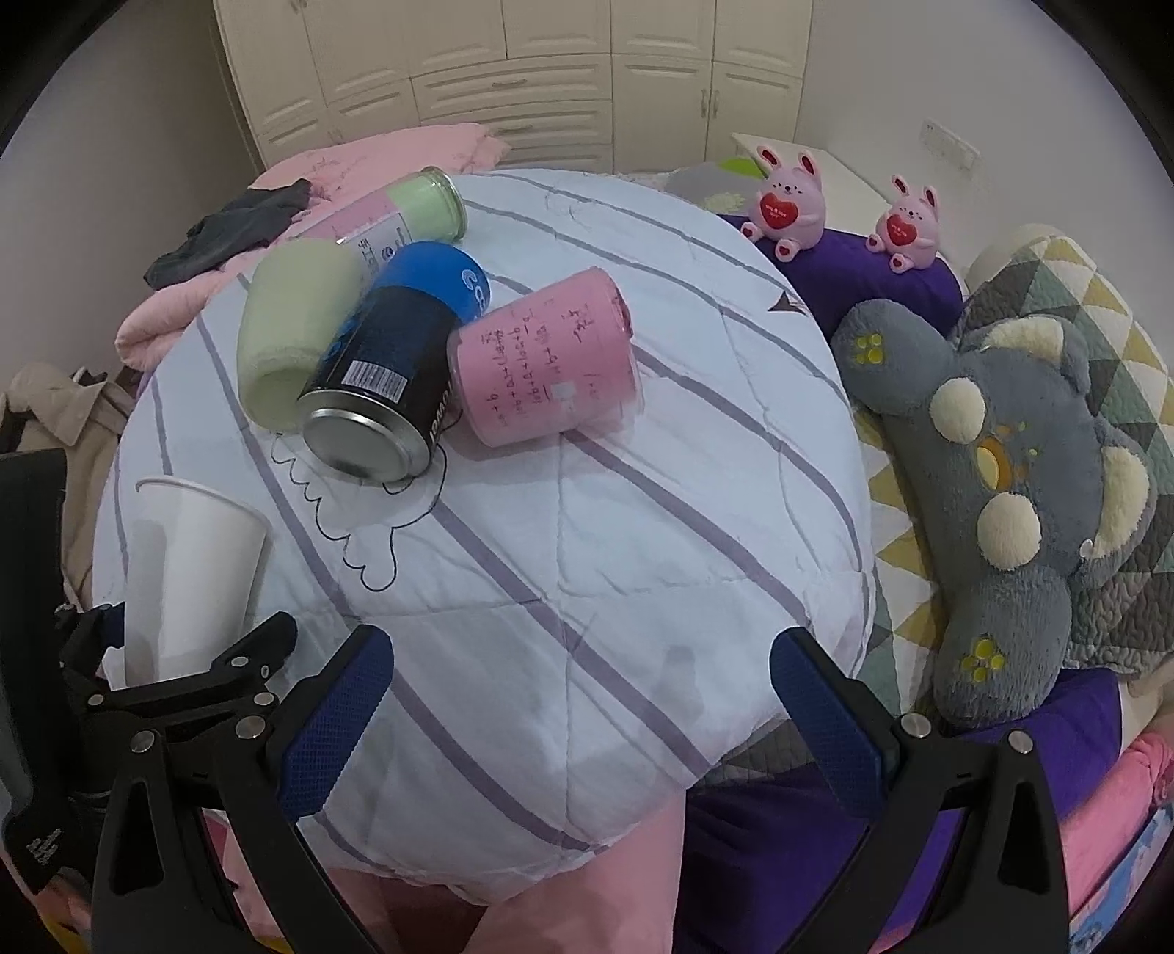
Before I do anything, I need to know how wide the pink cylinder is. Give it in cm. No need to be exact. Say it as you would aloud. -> Seven centimetres
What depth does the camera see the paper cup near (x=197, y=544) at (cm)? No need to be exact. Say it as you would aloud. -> Thirteen centimetres
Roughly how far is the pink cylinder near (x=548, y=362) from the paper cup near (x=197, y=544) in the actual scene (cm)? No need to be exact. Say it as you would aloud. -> Sixteen centimetres
